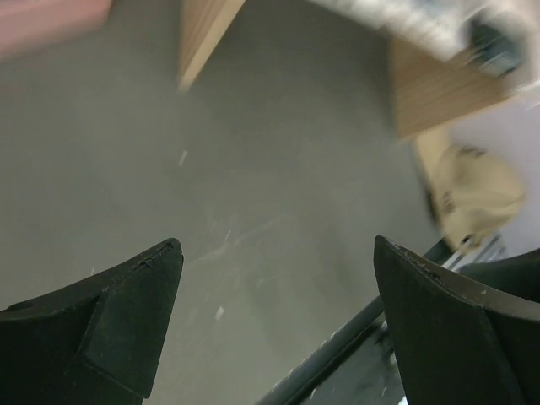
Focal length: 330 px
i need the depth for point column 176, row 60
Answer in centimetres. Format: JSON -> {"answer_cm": 38.7}
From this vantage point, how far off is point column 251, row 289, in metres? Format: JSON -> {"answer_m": 0.400}
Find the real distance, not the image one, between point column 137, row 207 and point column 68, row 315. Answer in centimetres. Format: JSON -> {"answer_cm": 29.4}
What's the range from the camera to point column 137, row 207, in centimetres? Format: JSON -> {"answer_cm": 34.7}
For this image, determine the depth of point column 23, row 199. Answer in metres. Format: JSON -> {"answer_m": 0.299}
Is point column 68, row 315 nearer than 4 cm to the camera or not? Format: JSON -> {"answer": false}
